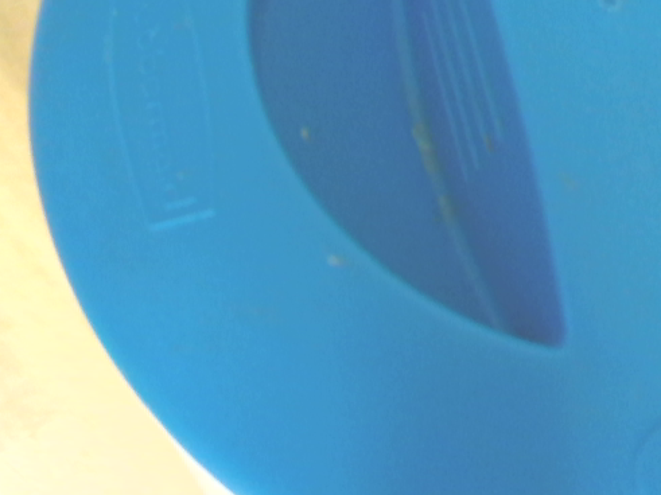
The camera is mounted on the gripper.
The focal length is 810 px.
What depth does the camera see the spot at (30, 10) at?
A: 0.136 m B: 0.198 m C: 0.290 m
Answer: C
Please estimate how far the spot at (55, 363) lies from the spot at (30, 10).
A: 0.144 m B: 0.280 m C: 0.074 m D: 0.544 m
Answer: A
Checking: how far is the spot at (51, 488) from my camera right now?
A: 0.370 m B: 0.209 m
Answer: A
